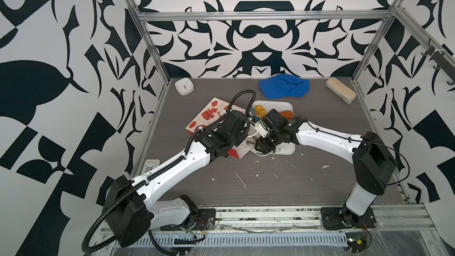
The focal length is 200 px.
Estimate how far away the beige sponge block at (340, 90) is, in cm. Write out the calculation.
True size: about 18.9 cm
Edges: (326, 79), (354, 100)
Apparent size = sqrt((354 - 326)^2 + (100 - 79)^2) = 35 px
Depth = focal length * true size / apparent size = 200 * 18.9 / 35 = 108.0 cm
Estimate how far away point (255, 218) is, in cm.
76.3
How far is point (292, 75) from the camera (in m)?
1.266
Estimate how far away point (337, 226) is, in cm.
73.1
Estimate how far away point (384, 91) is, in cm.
100.7
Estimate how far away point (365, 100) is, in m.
1.190
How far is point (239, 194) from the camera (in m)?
0.811
